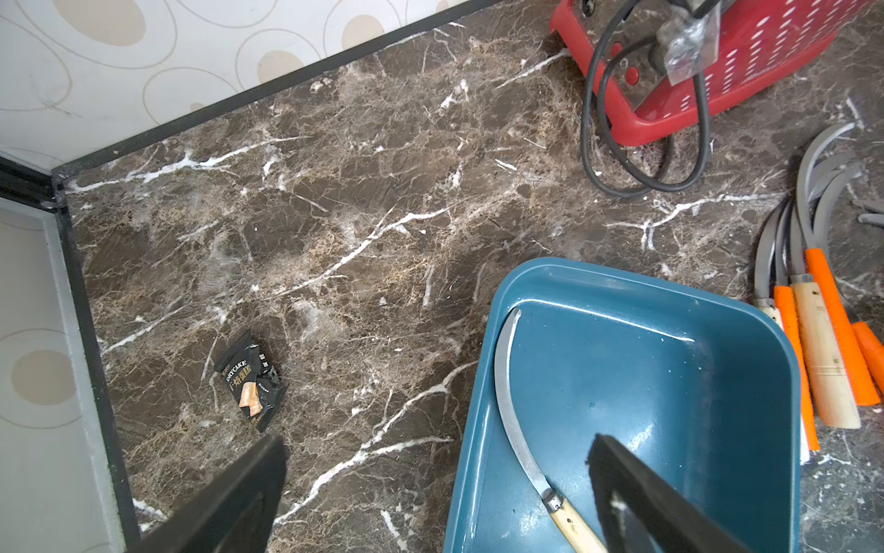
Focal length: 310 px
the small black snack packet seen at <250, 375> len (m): 0.078
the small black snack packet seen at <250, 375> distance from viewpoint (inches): 11.6
